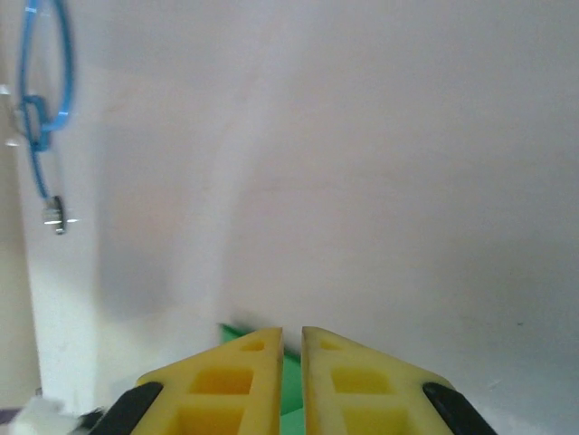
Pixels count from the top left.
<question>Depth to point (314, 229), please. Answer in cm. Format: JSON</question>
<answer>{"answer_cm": 14.3}</answer>
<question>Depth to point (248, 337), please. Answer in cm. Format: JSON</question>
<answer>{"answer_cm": 8.3}</answer>
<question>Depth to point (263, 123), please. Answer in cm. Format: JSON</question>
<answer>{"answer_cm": 15.7}</answer>
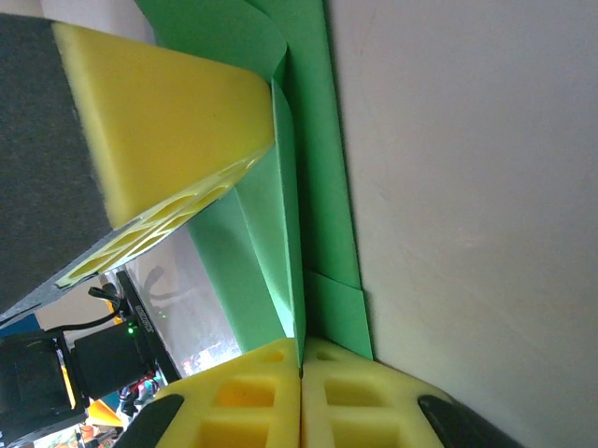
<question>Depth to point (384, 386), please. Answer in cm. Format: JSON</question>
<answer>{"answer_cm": 6.8}</answer>
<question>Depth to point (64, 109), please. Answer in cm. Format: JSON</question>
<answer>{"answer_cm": 6.1}</answer>
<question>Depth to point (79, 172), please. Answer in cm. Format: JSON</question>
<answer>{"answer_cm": 6.3}</answer>
